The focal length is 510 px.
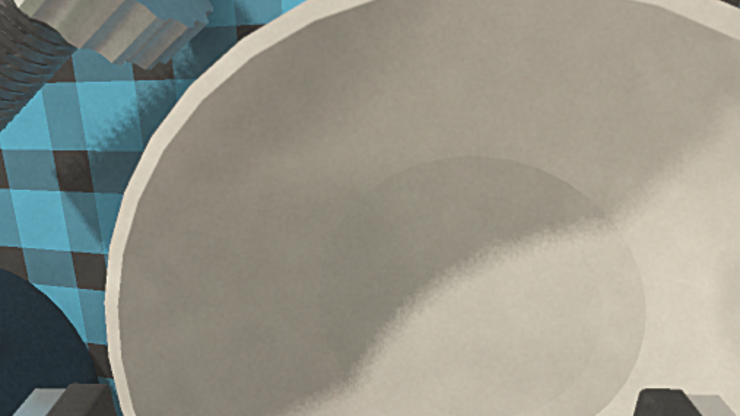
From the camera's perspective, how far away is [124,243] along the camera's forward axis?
93mm

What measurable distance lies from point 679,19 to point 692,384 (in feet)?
0.249

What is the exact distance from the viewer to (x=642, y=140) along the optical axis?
0.091m

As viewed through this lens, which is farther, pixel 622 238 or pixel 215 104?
pixel 622 238

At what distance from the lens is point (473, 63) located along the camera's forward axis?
8.9 centimetres

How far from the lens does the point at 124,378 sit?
10.2cm

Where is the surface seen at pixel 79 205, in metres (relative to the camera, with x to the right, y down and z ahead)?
(-0.083, -0.001, 0.145)

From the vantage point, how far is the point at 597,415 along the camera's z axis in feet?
0.388

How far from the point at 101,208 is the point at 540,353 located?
0.403ft

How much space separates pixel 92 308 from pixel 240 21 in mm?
98

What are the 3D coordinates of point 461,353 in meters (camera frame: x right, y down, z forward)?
(0.022, 0.035, 0.124)

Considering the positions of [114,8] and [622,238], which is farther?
[622,238]

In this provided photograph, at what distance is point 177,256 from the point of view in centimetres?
10.4

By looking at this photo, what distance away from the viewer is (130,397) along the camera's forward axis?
0.103 metres

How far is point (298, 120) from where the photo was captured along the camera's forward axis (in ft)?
0.323
